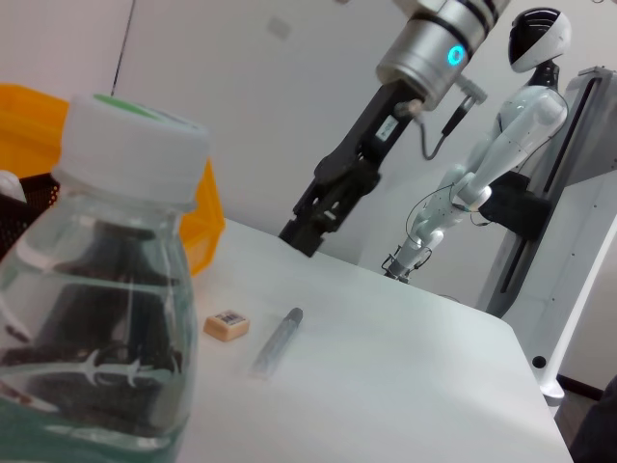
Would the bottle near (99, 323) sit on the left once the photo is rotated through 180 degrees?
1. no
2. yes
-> 1
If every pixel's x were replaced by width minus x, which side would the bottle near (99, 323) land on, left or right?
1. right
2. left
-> 1
